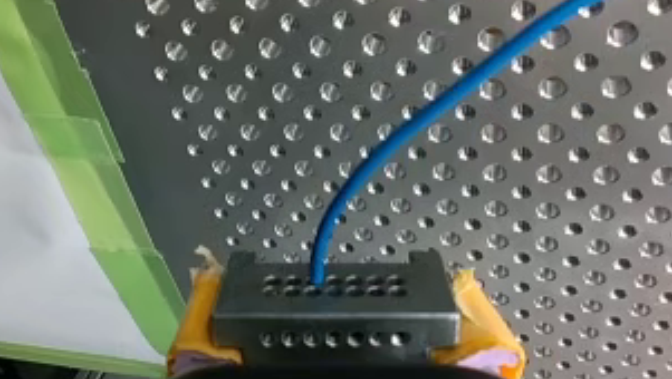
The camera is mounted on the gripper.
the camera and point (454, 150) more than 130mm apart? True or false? True.
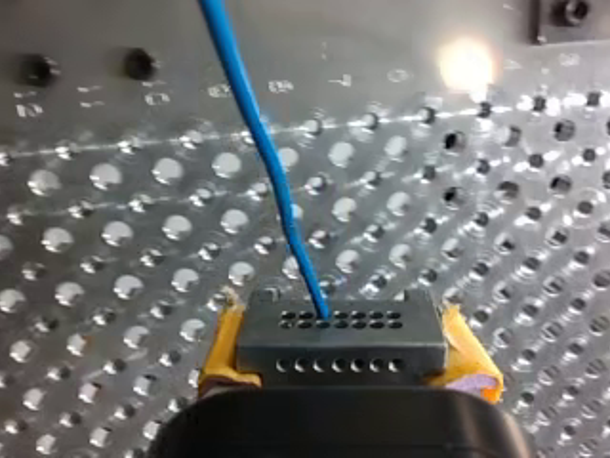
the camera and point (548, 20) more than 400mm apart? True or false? False.
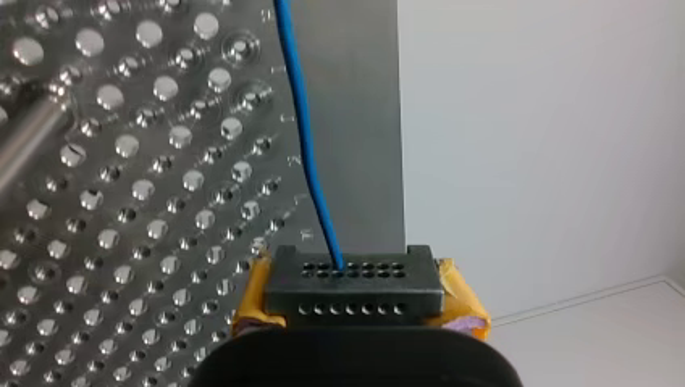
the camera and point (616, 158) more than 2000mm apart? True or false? False.
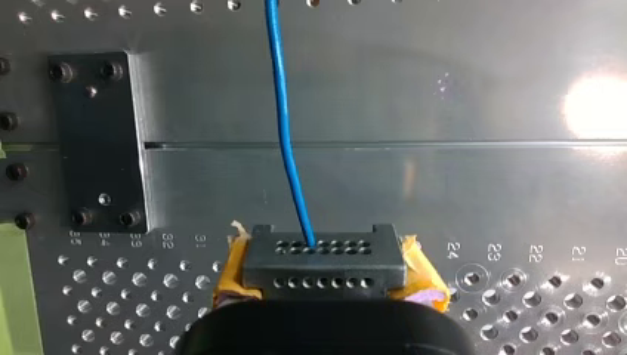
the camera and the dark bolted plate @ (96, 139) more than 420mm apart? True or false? False.
